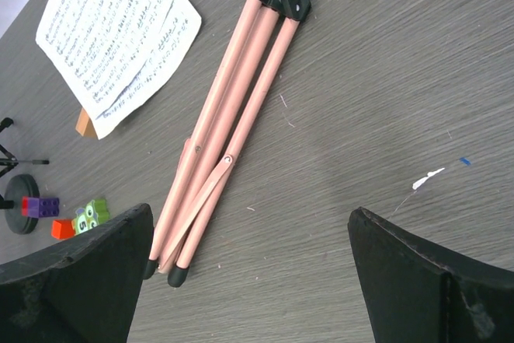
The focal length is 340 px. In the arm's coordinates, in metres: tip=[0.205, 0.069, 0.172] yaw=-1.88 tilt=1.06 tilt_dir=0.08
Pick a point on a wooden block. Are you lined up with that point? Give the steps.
Wooden block: pixel (85, 130)
Going straight down, the gripper lands at: (361, 204)
Gap right in the image ≈ -0.383 m
Gap up in the image ≈ 0.102 m
Image right, in the arm's axes = (cos(yaw), sin(yaw)) = (cos(-1.88), sin(-1.88)) = (-0.304, -0.953)
Image up, in the arm's axes = (-sin(yaw), cos(yaw)) = (0.953, -0.304)
Move = gap right × image right + gap up × image up = -0.383 × (-0.304, -0.953) + 0.102 × (0.953, -0.304) = (0.214, 0.334) m
New position = tip + move = (0.205, 0.069) + (0.214, 0.334) = (0.419, 0.403) m
Distance to move = √(0.214² + 0.334²) = 0.397 m
Lined up (within 0.02 m)? 0.397 ≥ 0.02, so no
